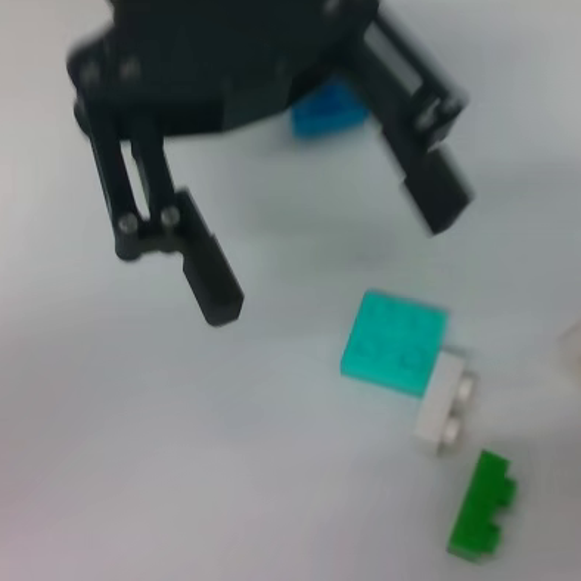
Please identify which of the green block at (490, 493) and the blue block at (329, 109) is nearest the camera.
The green block.
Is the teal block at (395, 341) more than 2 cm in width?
Yes.
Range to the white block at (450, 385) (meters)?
Around 0.300 m.
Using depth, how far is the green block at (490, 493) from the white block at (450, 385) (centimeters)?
Around 3.7 cm.
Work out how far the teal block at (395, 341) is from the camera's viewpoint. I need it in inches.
Around 12.4 in.
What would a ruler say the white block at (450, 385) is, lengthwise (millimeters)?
Around 33 mm.
